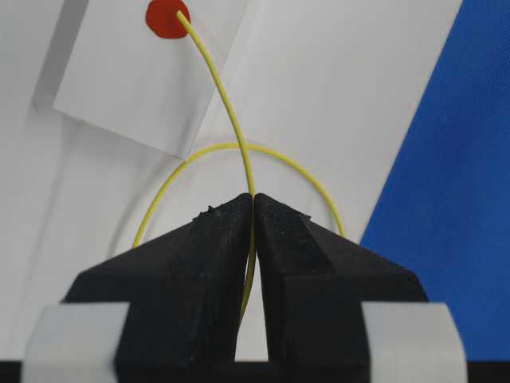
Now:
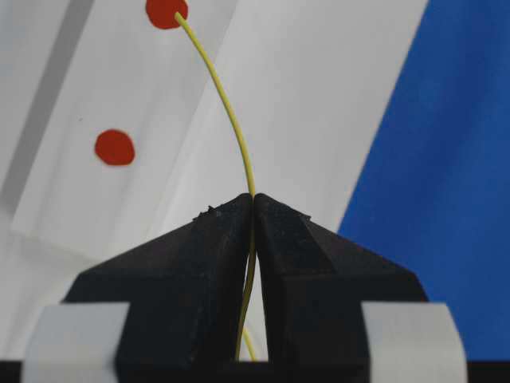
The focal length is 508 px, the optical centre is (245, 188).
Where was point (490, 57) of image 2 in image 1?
out of view
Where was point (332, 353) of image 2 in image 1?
on the gripper
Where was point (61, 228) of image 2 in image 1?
[109, 109]
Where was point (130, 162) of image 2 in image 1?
[185, 34]
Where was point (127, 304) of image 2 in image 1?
on the gripper
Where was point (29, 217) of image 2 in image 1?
[73, 95]
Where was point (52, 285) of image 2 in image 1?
[96, 180]
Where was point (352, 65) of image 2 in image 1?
out of view
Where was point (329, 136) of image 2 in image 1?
[402, 17]
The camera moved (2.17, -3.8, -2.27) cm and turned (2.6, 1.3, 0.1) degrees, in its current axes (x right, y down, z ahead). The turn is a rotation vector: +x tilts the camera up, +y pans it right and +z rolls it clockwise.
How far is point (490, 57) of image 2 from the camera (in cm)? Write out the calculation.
In image 1: out of view, so can't triangulate
Estimated depth ≈ 26.0 cm
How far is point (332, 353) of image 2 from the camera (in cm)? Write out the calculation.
In image 1: it moves with the camera, so can't triangulate
Estimated depth ≈ 6.4 cm
